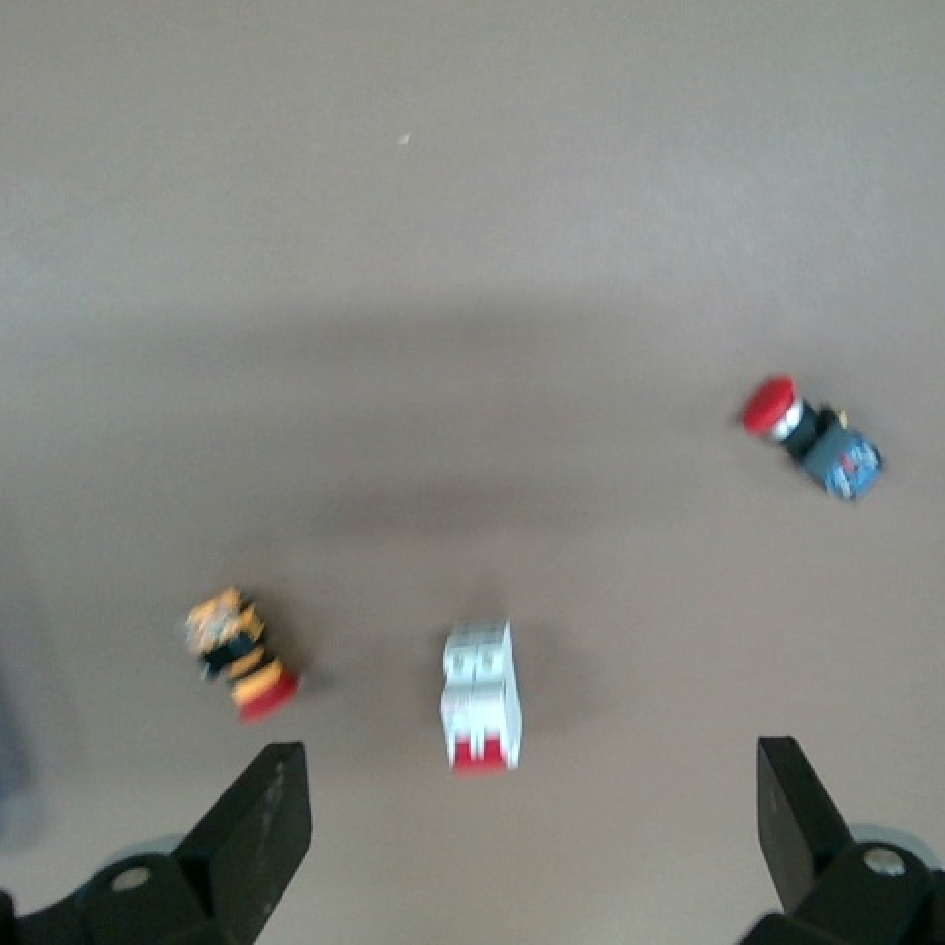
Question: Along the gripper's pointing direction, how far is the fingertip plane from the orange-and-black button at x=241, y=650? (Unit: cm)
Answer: Approx. 29.0 cm.

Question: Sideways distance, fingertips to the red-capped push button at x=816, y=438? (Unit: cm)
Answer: 14.6 cm to the right or so.

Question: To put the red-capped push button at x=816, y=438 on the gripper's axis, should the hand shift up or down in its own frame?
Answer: In the gripper's frame, pointing straight at the red-capped push button at x=816, y=438 requires the gripper to move up.

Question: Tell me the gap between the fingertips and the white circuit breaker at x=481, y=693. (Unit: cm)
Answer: The fingertips are 29.2 cm from the white circuit breaker at x=481, y=693.

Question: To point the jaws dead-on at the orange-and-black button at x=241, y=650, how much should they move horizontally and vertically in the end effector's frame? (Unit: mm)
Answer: The sideways and vertical offset from the gripper's axis to the orange-and-black button at x=241, y=650 is 194 mm to the left and 80 mm down.

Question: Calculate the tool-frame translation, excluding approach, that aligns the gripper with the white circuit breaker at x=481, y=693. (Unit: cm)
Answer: In gripper coordinates, pointing the fingers straight at the white circuit breaker at x=481, y=693 calls for a shift of 4.6 cm to the left and 9.9 cm down.

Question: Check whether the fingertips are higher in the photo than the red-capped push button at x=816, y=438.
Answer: No.

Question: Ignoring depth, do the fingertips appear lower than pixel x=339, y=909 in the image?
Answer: No.

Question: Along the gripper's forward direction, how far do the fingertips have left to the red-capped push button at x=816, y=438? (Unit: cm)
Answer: 27.6 cm along the approach axis.

